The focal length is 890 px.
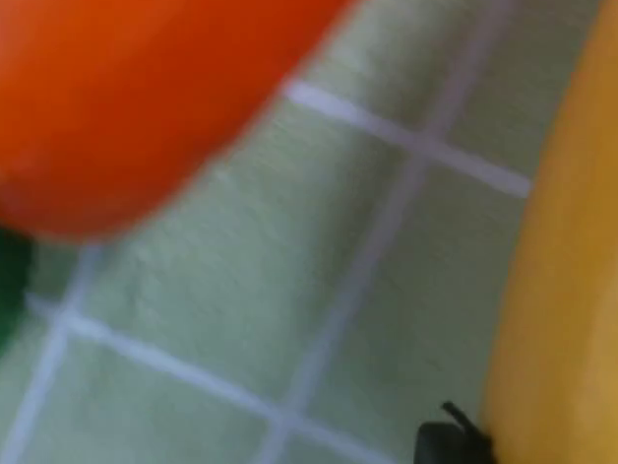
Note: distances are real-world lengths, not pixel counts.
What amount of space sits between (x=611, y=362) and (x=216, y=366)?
72 millimetres

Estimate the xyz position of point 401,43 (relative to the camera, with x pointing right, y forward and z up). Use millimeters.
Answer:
(13, 130, 27)

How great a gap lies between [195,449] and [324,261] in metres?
0.039

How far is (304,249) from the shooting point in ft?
0.448

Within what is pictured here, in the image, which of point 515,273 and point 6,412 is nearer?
point 515,273

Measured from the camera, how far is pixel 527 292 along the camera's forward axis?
9.3cm

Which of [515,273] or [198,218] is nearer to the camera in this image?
[515,273]

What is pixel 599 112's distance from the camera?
0.090 meters

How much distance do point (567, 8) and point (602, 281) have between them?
0.178 feet

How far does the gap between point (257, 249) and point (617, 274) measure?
6.4 cm

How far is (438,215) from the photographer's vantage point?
13.3 centimetres

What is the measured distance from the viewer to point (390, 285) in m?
0.136

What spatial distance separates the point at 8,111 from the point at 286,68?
0.108 ft

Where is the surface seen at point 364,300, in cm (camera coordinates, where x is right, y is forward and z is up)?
(0.8, 13.7, -1.1)

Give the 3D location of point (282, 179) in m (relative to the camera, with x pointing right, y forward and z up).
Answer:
(-0.004, 0.135, 0.008)

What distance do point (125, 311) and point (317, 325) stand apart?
3.1 cm

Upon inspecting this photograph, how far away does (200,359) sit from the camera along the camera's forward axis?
5.59 inches

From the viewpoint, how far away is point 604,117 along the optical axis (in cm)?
8.9

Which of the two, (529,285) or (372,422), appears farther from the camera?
(372,422)

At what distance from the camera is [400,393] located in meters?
0.138

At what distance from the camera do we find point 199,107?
10.2 centimetres
